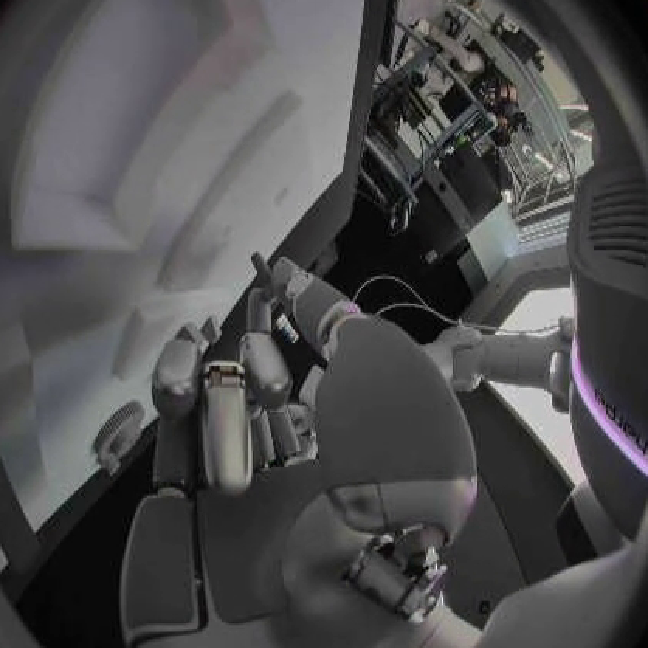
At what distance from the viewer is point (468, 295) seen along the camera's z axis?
308.7cm

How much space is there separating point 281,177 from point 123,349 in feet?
0.448

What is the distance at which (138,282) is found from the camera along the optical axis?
0.076 meters

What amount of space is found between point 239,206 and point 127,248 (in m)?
0.066

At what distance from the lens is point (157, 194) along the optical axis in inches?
2.23

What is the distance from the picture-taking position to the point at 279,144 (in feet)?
0.328

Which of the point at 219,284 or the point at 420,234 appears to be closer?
the point at 219,284

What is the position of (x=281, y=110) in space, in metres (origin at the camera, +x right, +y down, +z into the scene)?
(-0.019, -0.085, 0.082)

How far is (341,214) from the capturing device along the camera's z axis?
45.8cm

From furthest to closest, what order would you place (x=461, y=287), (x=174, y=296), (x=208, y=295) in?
1. (x=461, y=287)
2. (x=208, y=295)
3. (x=174, y=296)

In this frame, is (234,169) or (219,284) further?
(219,284)

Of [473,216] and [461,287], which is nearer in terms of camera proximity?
[473,216]

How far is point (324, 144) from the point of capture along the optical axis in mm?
144

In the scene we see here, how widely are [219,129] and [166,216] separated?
0.119ft

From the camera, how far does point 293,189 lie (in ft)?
0.519

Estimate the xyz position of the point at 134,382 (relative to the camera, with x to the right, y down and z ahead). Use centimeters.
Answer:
(-15.4, 3.6, 12.2)

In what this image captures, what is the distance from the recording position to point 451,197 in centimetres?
91.5

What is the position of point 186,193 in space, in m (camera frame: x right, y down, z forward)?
(-0.057, -0.046, 0.070)

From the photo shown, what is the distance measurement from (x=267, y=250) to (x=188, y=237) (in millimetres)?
127

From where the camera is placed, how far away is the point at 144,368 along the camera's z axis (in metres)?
0.127

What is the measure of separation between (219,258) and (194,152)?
0.079 meters

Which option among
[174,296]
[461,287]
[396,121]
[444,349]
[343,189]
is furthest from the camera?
[461,287]
